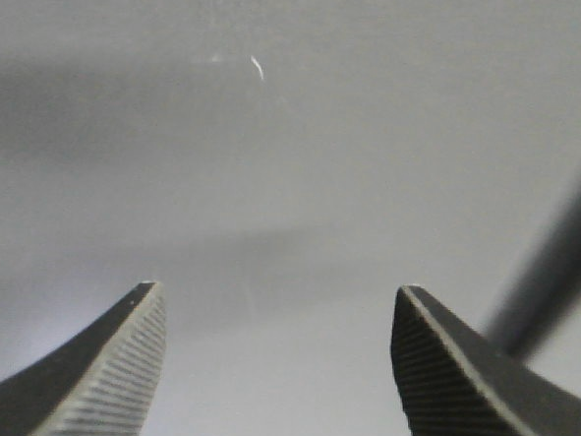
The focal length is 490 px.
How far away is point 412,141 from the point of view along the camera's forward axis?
7.31 inches

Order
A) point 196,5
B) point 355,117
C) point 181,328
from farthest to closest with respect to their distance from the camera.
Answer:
point 181,328 > point 355,117 > point 196,5

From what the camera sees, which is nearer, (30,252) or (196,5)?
(196,5)

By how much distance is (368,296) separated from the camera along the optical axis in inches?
9.84

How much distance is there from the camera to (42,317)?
0.21 meters

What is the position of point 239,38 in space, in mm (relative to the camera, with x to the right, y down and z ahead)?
(-16, -55, 146)

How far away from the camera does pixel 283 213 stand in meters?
0.20

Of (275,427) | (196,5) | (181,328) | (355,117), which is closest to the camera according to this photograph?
(196,5)

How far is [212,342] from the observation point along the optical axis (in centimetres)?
24.9

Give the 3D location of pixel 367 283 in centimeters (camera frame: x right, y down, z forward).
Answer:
(3.8, 3.3, 24.2)

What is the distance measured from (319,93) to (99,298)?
13.2 cm

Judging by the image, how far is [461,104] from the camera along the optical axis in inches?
7.12

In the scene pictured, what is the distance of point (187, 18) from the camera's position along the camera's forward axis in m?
0.14

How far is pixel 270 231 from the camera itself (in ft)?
0.66

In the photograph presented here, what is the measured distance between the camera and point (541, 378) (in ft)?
0.26

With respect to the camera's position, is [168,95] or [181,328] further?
[181,328]

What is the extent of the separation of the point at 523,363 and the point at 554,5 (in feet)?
0.94

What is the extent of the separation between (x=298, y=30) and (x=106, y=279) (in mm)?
127

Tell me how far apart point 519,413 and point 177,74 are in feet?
0.41

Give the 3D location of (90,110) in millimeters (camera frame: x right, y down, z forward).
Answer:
(-62, -34, 149)

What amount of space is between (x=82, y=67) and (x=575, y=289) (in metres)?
0.29

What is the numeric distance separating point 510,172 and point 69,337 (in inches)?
8.44

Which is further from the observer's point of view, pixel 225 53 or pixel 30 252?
pixel 30 252
